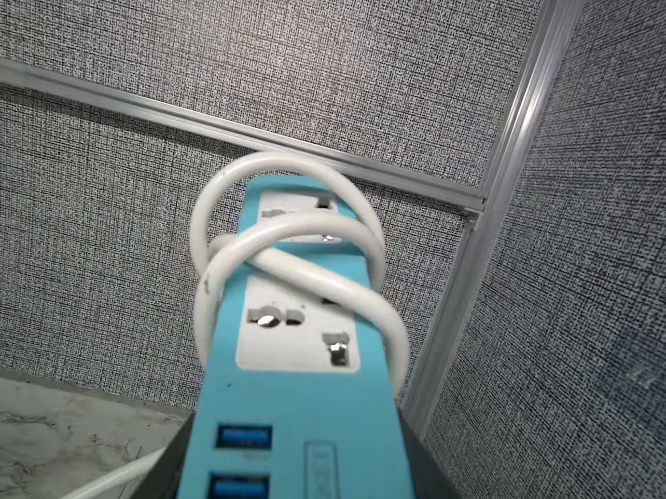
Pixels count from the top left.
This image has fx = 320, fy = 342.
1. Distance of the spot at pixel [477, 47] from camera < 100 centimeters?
Yes.
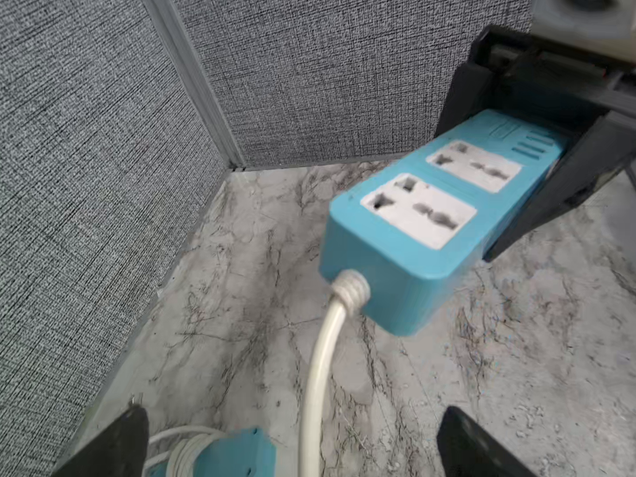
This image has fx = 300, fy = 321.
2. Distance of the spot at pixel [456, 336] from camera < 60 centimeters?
Yes.
